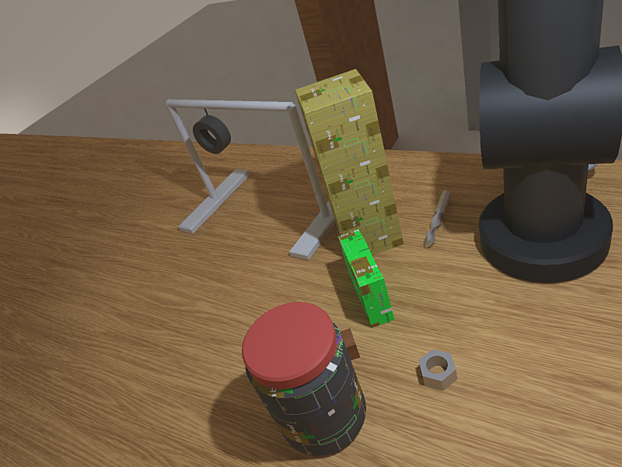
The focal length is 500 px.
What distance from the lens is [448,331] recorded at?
53.3 centimetres

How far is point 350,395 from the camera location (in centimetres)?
44.0

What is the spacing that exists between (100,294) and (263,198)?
0.289 metres

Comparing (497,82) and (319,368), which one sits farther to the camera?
(497,82)

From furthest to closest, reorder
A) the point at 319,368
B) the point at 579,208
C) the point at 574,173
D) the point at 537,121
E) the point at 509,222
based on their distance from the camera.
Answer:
the point at 509,222, the point at 579,208, the point at 574,173, the point at 537,121, the point at 319,368

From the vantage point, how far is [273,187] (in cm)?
83.6

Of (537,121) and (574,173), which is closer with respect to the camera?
(537,121)

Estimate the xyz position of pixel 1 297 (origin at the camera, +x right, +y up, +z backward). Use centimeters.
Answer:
(-50.0, -10.4, -80.8)

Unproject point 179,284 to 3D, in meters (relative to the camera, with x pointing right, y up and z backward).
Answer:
(-0.186, -0.072, -0.712)

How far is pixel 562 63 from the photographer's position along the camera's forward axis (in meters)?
0.416

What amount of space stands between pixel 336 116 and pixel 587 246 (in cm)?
29.5

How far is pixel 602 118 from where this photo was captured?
0.424 metres

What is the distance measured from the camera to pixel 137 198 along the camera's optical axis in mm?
933

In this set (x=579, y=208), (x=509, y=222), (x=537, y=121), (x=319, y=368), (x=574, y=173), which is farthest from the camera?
(x=509, y=222)

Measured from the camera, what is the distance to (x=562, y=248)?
0.530 meters

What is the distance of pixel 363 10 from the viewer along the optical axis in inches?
84.08

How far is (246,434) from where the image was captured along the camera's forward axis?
0.505 metres

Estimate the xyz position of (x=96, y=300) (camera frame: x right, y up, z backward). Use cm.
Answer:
(-31.4, -9.9, -73.5)

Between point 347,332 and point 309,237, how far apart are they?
190 mm

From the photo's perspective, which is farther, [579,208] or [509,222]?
[509,222]

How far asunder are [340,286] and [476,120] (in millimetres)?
2083

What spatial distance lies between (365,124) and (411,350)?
244mm

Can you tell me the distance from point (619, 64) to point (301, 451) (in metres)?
0.439
